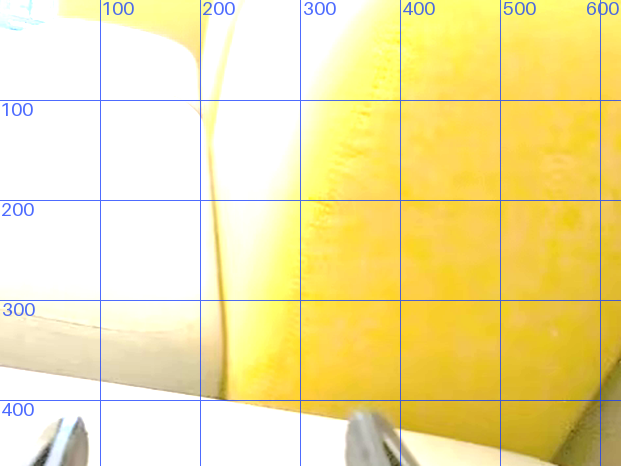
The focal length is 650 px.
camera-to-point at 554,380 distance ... 55.7 cm.
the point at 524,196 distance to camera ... 49.7 cm.
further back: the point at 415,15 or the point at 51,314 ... The point at 51,314.
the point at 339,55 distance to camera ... 52.1 cm.
